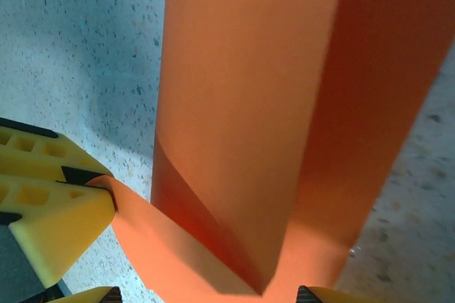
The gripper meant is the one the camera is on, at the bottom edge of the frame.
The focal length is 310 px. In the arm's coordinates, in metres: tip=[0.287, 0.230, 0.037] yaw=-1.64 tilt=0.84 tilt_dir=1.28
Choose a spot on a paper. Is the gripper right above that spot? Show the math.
Paper: pixel (243, 114)
Where the gripper would land: (267, 266)
Gap right in the picture: about -0.012 m
Gap up in the picture: about 0.053 m
Picture right, in the arm's axes = (cos(yaw), sin(yaw)) = (cos(-1.64), sin(-1.64)) = (-0.069, -0.998)
Picture up, in the arm's axes = (-sin(yaw), cos(yaw)) = (0.998, -0.069)
Move = gap right * picture right + gap up * picture up = -0.012 * (-0.069, -0.998) + 0.053 * (0.998, -0.069) = (0.054, 0.008) m
Target = tip + move = (0.287, 0.230) + (0.054, 0.008) = (0.341, 0.238) m
Length of the move = sqrt(0.054^2 + 0.008^2) = 0.055 m
Lined up (within 0.02 m)? 0.055 >= 0.02, so no
